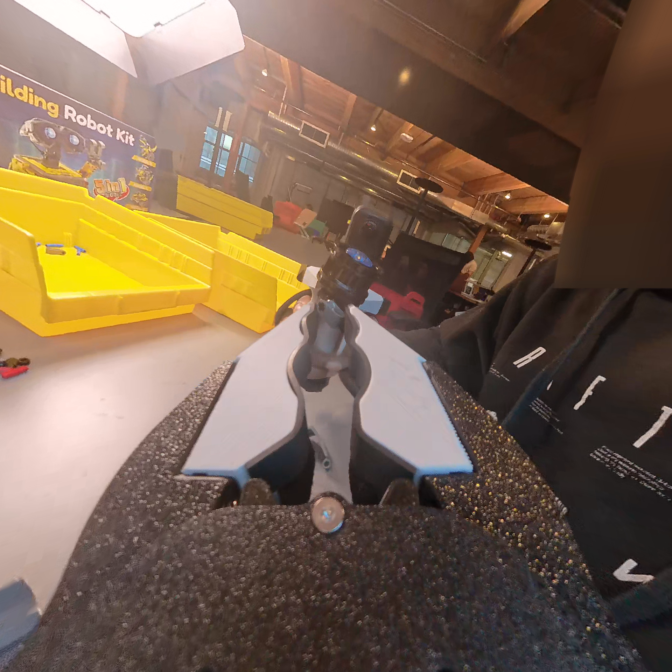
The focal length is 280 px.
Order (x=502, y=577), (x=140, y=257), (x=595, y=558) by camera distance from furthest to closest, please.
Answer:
(x=140, y=257)
(x=595, y=558)
(x=502, y=577)

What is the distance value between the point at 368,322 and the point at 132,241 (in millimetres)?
508

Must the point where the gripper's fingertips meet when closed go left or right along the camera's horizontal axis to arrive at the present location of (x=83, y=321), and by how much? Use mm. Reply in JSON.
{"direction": "left", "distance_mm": 267}

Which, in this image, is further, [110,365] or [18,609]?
[110,365]

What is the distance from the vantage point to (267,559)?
0.05 m

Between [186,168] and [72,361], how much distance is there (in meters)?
2.60

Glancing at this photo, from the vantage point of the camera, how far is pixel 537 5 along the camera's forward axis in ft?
7.70

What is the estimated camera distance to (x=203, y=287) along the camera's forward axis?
0.42 meters

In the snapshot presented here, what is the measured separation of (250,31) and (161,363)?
437.5cm

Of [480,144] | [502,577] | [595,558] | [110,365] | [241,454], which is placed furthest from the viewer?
[480,144]

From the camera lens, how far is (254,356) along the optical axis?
98mm

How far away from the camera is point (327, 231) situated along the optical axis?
462.9 centimetres

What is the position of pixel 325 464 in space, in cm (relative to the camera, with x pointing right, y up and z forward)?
(-1.0, -12.3, 26.9)

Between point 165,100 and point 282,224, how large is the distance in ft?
9.30

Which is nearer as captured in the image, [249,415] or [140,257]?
[249,415]

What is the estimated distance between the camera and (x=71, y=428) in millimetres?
208

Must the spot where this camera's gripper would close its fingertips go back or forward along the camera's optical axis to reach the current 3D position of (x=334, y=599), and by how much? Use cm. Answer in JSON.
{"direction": "back", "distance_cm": 11.0}

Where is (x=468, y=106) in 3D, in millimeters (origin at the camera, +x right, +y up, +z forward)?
(1564, 2720, 3338)

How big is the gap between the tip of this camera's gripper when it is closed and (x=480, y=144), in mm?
4664

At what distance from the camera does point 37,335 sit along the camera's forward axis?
0.910 feet

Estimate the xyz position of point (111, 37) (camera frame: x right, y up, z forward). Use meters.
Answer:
(-0.386, 0.515, 0.486)

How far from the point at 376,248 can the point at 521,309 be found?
22.2 centimetres

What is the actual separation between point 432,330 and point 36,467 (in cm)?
47.1

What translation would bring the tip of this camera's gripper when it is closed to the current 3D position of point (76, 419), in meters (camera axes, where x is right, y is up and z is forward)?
(-0.198, -0.079, 0.063)

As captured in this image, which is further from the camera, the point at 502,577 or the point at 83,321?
the point at 83,321

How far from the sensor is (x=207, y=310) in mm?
473

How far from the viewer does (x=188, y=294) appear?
1.292ft
